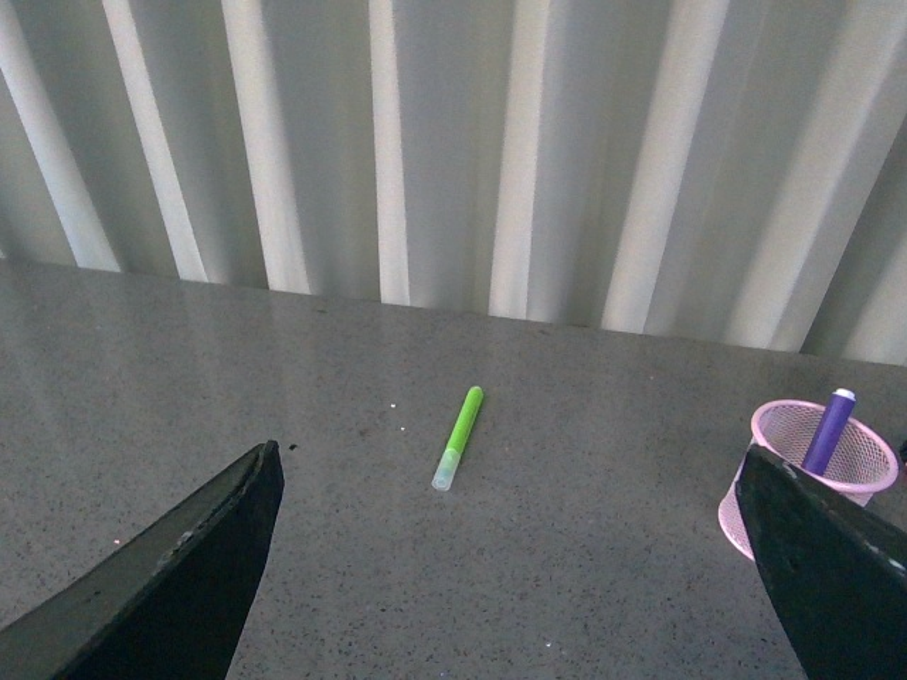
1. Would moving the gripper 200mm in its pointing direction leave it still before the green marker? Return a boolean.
True
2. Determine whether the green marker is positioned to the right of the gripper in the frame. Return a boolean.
False
